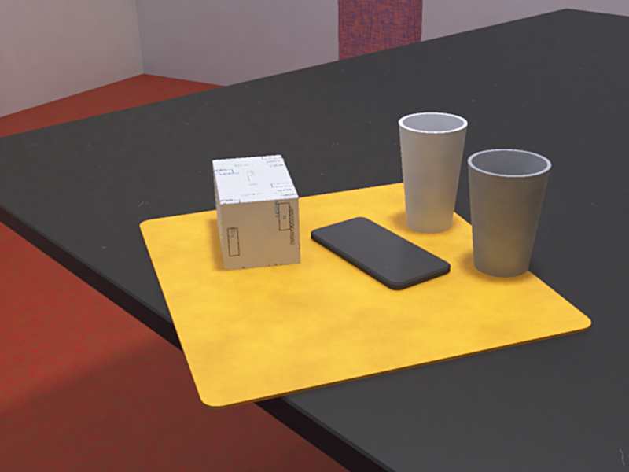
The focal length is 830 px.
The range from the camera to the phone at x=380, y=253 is 81.1 cm.
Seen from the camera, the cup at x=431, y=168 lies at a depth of 83.4 cm.
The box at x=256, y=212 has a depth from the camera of 78.3 cm.
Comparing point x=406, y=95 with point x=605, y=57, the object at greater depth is point x=605, y=57.
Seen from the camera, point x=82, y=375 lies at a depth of 175.1 cm.
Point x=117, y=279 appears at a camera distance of 79.8 cm.
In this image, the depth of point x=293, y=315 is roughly 72.2 cm.
